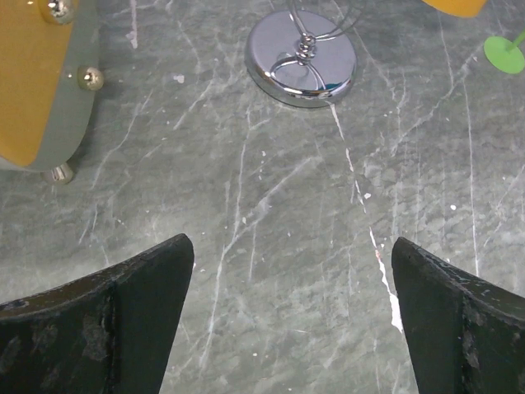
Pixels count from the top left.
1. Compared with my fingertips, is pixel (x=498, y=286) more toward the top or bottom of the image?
Bottom.
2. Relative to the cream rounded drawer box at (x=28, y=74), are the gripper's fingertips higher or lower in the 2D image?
Lower.
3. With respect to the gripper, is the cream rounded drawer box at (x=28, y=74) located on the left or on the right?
Left.
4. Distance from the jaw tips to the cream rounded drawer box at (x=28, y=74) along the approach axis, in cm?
13.7 cm.
